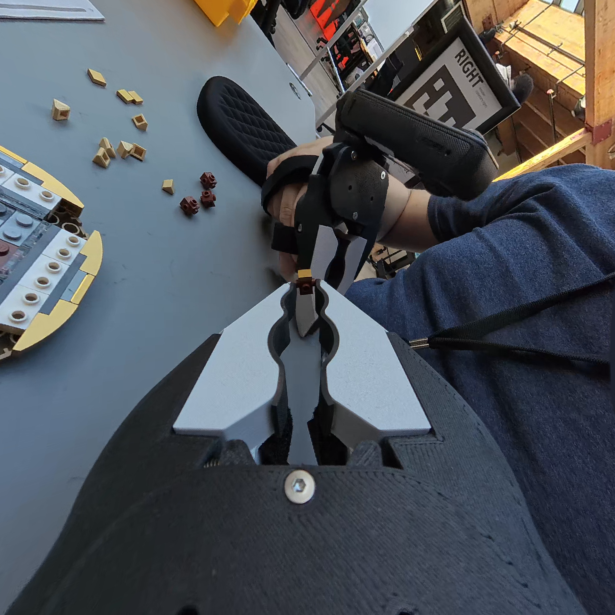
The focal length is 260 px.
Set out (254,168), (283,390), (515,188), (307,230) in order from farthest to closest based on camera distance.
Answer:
(515,188) → (254,168) → (307,230) → (283,390)

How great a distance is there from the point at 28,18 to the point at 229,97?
0.500 feet

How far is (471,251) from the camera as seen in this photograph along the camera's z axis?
0.815 feet

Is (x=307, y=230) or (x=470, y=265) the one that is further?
(x=470, y=265)

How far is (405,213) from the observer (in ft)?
1.296

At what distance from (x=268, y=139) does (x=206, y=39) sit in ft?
0.501

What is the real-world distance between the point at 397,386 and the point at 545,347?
178 millimetres

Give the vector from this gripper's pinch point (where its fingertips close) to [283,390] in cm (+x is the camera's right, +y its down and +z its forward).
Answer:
(-0.6, 3.8, -7.8)

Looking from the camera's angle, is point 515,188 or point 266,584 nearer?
point 266,584

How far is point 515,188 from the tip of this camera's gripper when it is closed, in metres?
0.308

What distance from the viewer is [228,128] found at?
25.2 centimetres

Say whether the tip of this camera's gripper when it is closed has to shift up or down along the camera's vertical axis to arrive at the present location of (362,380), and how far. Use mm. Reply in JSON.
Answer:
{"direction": "down", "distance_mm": 36}

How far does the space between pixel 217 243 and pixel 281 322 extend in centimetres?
13.7

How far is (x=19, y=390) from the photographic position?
101 mm

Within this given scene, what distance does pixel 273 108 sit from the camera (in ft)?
1.339

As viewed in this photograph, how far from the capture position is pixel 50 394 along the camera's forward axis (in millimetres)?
107

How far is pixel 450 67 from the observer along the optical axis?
2.042 ft

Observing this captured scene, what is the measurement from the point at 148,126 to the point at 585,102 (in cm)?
626.2

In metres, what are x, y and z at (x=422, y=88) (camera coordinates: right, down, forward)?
(0.296, -0.564, 0.665)

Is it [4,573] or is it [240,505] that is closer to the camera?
[240,505]

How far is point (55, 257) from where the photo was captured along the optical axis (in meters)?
0.111

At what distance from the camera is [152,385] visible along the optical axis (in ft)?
0.447

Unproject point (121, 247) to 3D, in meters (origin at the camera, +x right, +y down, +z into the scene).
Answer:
(-0.109, -0.035, 0.151)

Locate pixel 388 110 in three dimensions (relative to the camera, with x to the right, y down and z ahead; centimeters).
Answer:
(5.1, -12.4, 16.2)

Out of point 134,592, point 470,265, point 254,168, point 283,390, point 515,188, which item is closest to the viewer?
point 134,592

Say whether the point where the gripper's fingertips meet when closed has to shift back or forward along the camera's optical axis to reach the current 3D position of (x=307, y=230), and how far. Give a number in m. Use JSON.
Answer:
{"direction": "forward", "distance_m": 0.036}
